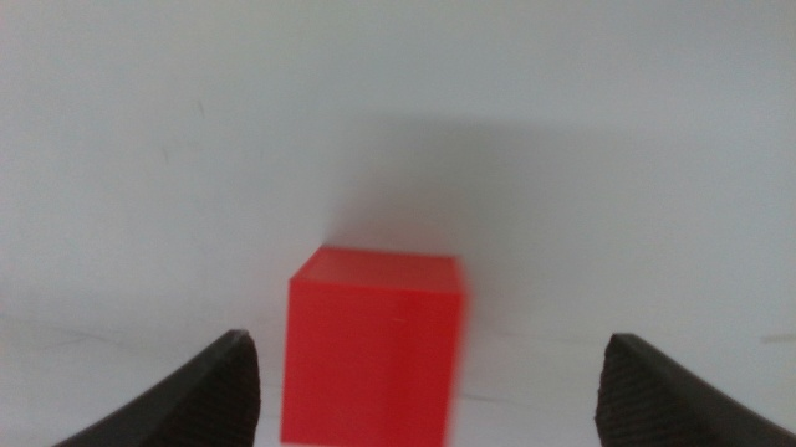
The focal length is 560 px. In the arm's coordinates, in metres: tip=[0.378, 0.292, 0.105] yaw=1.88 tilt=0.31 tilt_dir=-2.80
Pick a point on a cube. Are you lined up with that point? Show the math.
Cube: pixel (372, 360)
Spot straight below the gripper: (419, 336)
Offset right in the image ≈ -0.014 m
Offset up in the image ≈ -0.007 m
Image right, in the arm's axes = (cos(yaw), sin(yaw)) = (cos(1.88), sin(1.88)) = (-0.304, 0.953)
Image up, in the arm's axes = (-sin(yaw), cos(yaw)) = (-0.953, -0.304)
Move = offset right * image right + offset up * image up = -0.014 * (-0.304, 0.953) + (-0.007) * (-0.953, -0.304) = (0.011, -0.011) m
New position = tip + move = (0.378, 0.292) + (0.011, -0.011) = (0.389, 0.281) m
Distance to move = sqrt(0.011^2 + (-0.011)^2) = 0.016 m
Lined up (within 0.02 m)? 0.016 < 0.02, so yes
